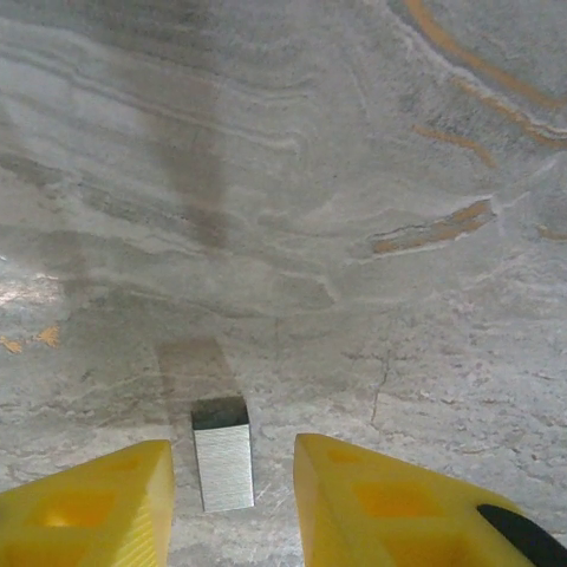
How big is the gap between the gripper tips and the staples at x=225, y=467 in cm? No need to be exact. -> roughly 2 centimeters
